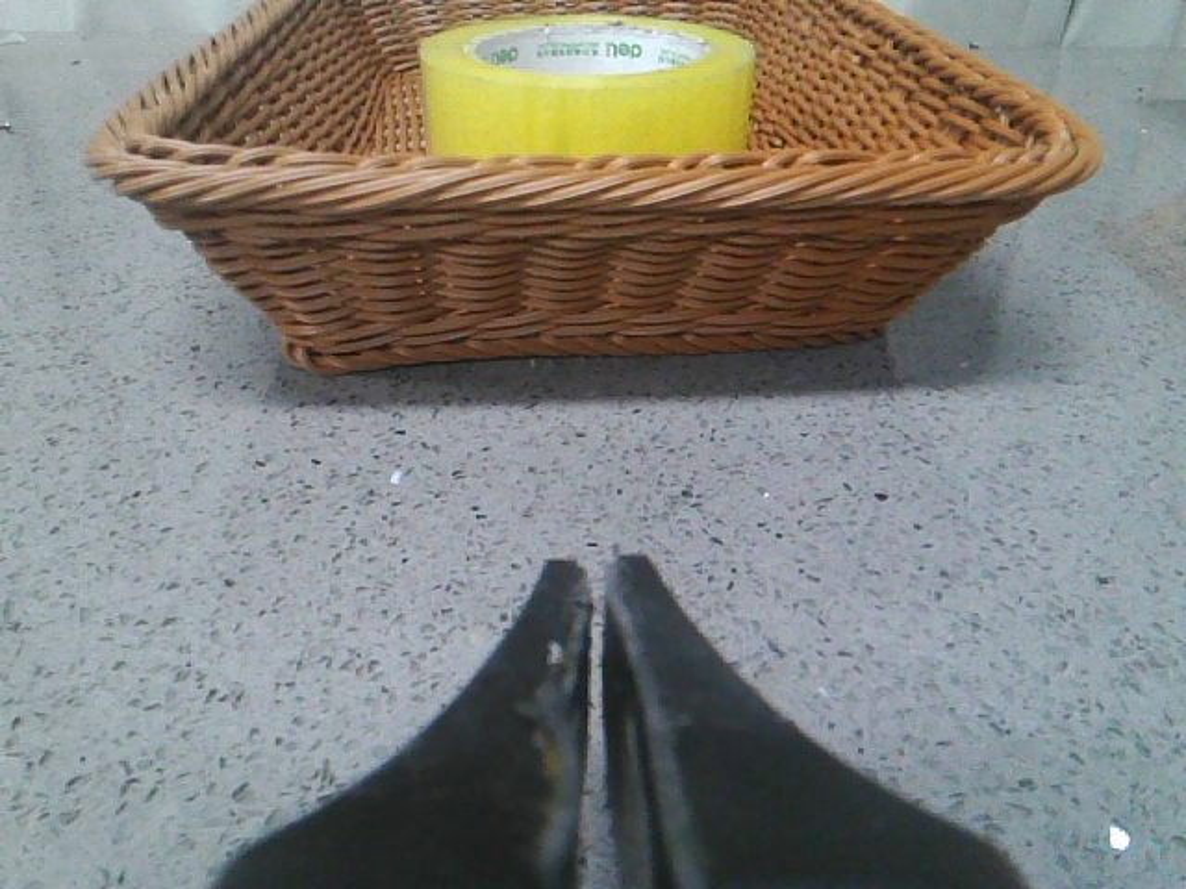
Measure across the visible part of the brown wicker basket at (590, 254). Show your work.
True span ≈ 21.0 cm
Opposite edges: (115, 186), (1072, 186)
Apparent span = 1072 - 115 = 957 px
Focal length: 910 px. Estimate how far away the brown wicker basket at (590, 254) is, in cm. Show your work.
Distance = focal length · true span / apparent span = 910 · 21.0 / 957 = 20.0 cm
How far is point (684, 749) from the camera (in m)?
0.068
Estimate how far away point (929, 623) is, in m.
0.180
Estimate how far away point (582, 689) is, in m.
0.080
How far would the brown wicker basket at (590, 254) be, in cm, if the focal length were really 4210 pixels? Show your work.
Distance = focal length · true span / apparent span = 4210 · 21.0 / 957 = 92.4 cm
